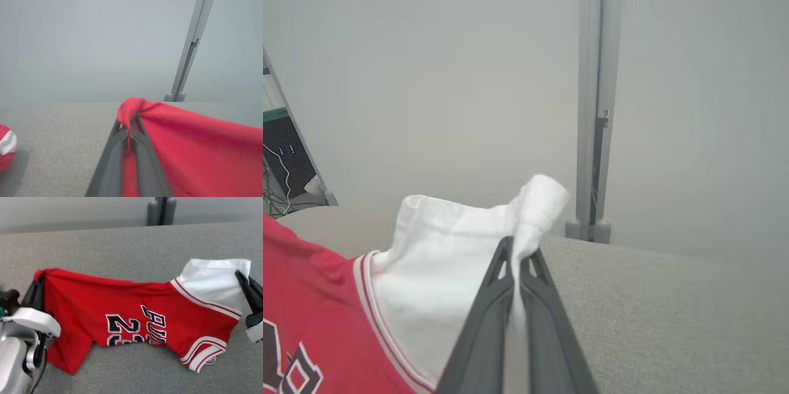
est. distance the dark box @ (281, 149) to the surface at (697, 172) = 81.7 inches
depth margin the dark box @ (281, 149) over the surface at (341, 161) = 24.7 inches
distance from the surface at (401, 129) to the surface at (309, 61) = 13.4 inches
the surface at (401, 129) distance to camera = 30.2 inches
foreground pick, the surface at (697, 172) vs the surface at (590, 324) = the surface at (590, 324)
